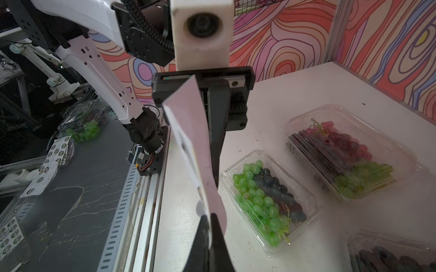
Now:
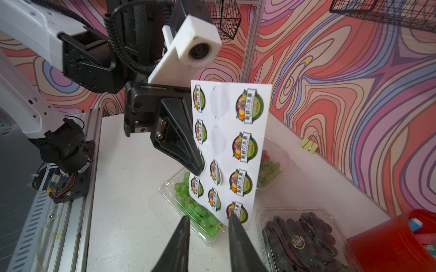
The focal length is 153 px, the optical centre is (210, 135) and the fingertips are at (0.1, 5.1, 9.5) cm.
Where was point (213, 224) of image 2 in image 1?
[275, 231]
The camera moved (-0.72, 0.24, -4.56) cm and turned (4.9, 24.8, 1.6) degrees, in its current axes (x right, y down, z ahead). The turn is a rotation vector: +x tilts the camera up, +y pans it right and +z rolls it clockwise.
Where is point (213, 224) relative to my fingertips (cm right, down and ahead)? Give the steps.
Match in image 1: (275, 231)
Lens distortion: small
Without the rotation = (275, 231) rotated by (-4.9, -24.8, -1.6) degrees = (209, 240)
Disparity in y = 240 - 224 = 16 px
Pixels from centre = 240 - 135 = 105 px
Depth = (focal length * move down - pixels from centre * move ahead) / disparity = (153 * 0.24 - 105 * (-4.56)) / 16 = (36.72 - (-478.8)) / 16 = 515.52 / 16 = 32.2 cm
Right of the camera ≈ 0.7 cm
Down from the camera ≈ 17.5 cm
From the fingertips = (right, down, depth) - fingertips = (0.7, 17.5, 32.2) - (0.1, 5.1, 9.5) = (0.6, 12.4, 22.7) cm
If I closed now, would that point be between the fingertips? no
